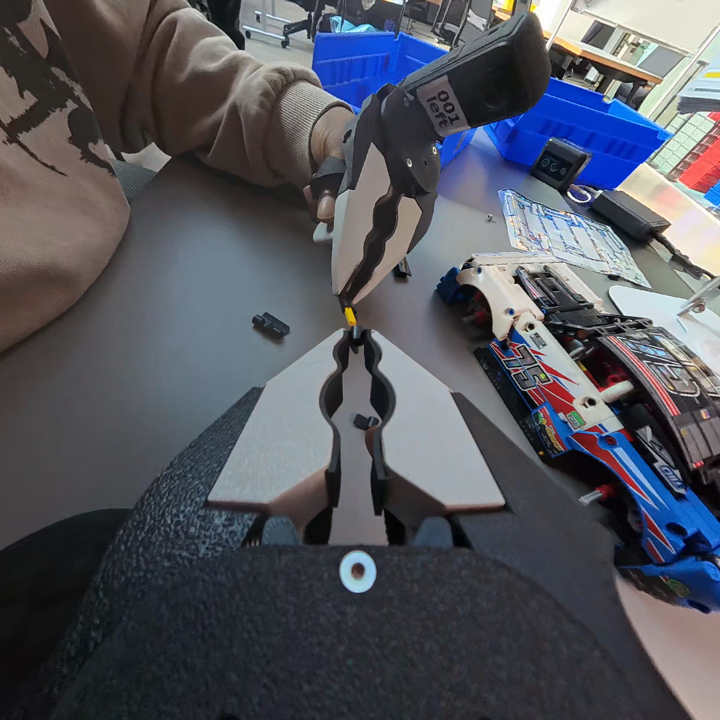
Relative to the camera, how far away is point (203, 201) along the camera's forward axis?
298 millimetres

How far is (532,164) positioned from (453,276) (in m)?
0.46

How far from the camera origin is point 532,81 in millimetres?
174

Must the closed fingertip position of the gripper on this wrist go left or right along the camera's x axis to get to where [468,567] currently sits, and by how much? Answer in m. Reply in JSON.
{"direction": "right", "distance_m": 0.018}

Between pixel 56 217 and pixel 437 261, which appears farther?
pixel 437 261

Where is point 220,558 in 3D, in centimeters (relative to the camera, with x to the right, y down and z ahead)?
(-2.4, 3.3, 5.1)

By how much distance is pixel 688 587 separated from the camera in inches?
5.83

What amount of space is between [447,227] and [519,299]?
7.26 inches

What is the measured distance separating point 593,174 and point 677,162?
513.2cm

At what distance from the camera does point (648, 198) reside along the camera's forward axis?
10.015 feet

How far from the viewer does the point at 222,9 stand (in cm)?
183.1

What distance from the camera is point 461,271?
26.5 cm

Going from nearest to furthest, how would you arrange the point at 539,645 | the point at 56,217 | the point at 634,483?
1. the point at 539,645
2. the point at 634,483
3. the point at 56,217

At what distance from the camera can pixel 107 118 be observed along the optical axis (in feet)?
0.91

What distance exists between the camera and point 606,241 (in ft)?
1.49

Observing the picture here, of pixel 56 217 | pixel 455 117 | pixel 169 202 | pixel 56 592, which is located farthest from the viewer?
pixel 169 202

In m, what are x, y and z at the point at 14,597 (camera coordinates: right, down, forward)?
(-0.123, 0.085, 0.108)

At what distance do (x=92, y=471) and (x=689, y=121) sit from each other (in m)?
6.18

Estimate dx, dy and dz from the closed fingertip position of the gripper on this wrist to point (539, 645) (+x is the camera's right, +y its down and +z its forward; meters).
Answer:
(0.025, 0.054, -0.110)

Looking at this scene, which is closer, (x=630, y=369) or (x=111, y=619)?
(x=111, y=619)

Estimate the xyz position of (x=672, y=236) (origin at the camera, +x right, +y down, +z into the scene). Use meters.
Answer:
(2.644, -1.045, 2.555)

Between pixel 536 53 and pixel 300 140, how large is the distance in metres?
0.18

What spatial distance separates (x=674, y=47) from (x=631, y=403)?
3396 mm

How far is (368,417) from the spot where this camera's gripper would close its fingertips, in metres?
0.07

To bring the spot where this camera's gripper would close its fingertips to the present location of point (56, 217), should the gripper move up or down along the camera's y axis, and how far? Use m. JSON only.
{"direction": "up", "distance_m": 0.075}

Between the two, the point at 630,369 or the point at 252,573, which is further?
the point at 630,369

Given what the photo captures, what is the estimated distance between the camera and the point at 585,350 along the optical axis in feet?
0.68
